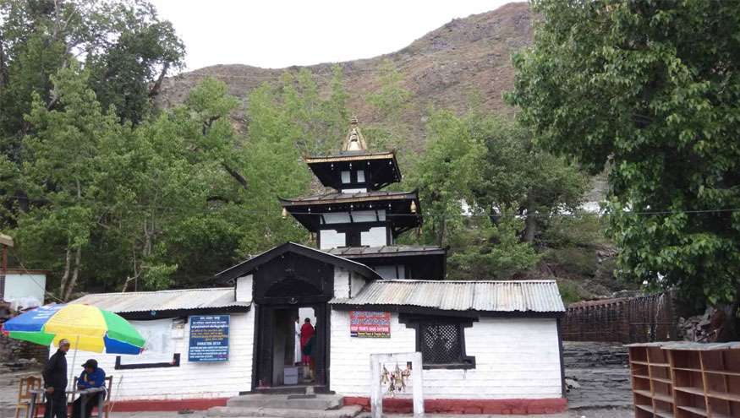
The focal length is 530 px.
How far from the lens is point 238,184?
114ft

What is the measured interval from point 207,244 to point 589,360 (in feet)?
69.3

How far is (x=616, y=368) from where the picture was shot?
2052 centimetres

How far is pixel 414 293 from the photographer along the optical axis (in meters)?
14.2

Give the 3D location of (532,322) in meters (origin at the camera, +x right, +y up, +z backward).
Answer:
(3.97, -2.77, -13.03)

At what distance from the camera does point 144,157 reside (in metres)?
27.3

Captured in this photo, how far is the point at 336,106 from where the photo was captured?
135 ft

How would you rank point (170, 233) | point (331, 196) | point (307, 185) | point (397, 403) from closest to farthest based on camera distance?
point (397, 403) → point (331, 196) → point (170, 233) → point (307, 185)

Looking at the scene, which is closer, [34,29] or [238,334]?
[238,334]

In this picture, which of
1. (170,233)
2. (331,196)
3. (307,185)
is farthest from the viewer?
(307,185)

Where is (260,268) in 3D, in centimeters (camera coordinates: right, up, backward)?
(-296, -159, -1436)

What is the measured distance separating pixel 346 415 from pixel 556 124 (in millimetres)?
9702

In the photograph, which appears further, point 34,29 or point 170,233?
point 34,29

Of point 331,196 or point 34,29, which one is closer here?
point 331,196

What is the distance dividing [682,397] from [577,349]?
1808 centimetres

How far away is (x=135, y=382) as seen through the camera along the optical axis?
557 inches

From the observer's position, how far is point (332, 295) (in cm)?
1405

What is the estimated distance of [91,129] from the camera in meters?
26.8

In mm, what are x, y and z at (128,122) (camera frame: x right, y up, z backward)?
(-13585, 4892, -29938)

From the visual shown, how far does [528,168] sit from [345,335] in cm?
2855

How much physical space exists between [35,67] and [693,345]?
39.0 m

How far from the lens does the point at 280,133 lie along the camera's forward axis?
36.7 metres

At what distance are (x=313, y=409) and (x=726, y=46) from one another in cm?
1374
